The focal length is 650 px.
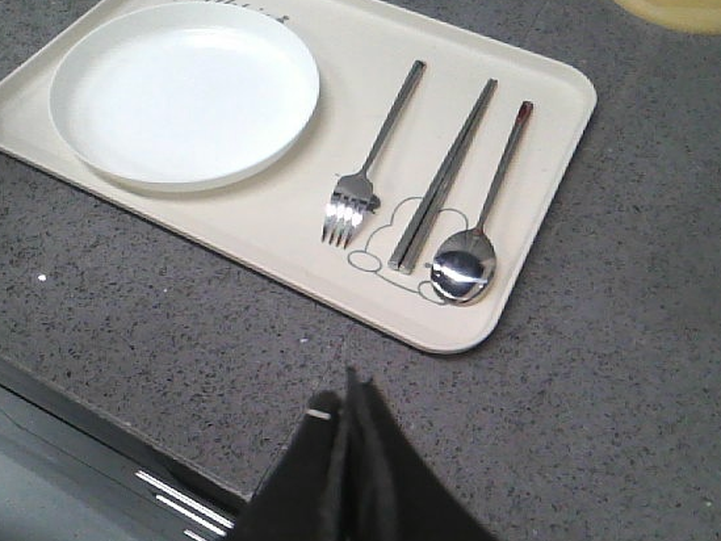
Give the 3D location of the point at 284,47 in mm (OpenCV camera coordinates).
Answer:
(-57, -166, 481)

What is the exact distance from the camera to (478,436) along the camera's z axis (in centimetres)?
34.0

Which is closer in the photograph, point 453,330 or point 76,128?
point 453,330

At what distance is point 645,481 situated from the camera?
33.2cm

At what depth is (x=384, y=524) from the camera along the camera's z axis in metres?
0.073

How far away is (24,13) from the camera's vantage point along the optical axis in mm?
510

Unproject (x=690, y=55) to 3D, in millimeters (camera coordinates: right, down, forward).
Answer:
(257, -168, 517)

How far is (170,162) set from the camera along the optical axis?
1.397 feet

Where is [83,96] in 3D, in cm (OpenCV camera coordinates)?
(-19.7, -12.3, 45.4)

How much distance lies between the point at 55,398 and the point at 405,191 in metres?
0.244

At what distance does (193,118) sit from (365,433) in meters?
0.395

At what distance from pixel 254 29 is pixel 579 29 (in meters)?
0.261

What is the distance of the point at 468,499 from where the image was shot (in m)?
0.322

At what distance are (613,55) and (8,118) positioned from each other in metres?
0.452

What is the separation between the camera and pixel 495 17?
0.534m

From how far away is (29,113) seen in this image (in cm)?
44.7

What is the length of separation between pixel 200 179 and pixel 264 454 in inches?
6.78

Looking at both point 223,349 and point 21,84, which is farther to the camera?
point 21,84

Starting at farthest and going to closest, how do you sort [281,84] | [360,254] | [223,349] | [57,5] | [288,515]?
[57,5]
[281,84]
[360,254]
[223,349]
[288,515]

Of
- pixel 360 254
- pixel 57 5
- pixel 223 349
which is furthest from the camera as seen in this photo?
pixel 57 5

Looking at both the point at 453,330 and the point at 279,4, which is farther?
the point at 279,4

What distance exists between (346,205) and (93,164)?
0.523 ft

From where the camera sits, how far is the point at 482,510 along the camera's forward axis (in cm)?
32.0
